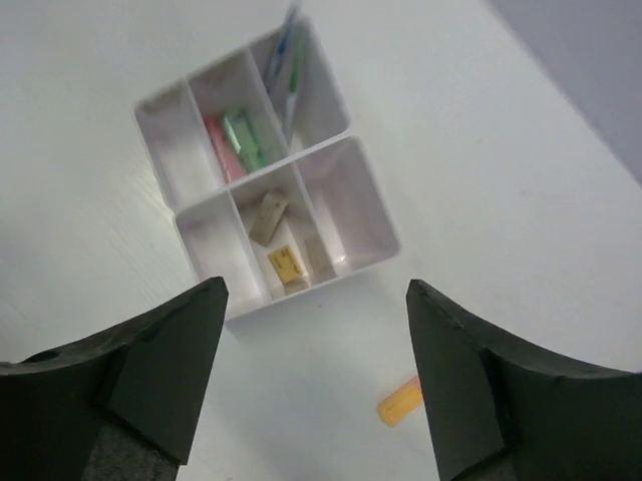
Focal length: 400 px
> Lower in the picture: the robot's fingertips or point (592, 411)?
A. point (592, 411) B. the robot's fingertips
A
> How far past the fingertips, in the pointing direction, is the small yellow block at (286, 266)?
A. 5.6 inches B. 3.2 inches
A
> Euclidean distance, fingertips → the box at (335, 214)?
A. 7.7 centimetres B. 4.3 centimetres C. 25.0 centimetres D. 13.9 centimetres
C
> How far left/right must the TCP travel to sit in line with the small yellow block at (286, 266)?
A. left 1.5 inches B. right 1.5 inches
A
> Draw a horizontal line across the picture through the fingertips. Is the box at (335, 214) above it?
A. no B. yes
B
